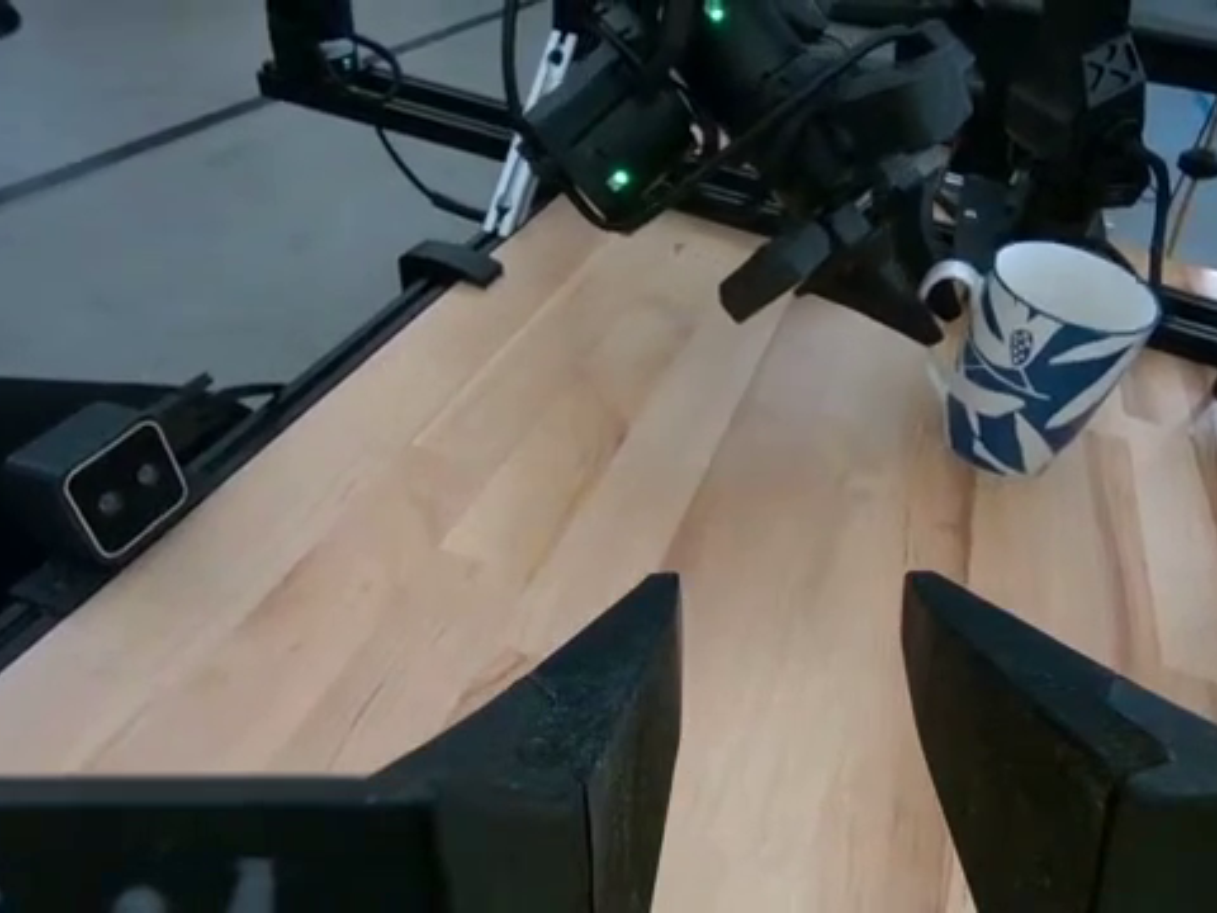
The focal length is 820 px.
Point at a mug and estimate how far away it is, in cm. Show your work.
Pixel: (1010, 376)
Edges: (946, 429), (1081, 249)
Span in pixels = √((1081 − 946)² + (429 − 249)²) = 225 px
Physical span ≈ 12.5 cm
Depth = focal length × physical span / span in pixels = 820 × 12.5 / 225 = 45.6 cm
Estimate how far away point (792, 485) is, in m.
0.428
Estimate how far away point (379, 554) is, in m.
0.349
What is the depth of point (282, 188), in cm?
217.0
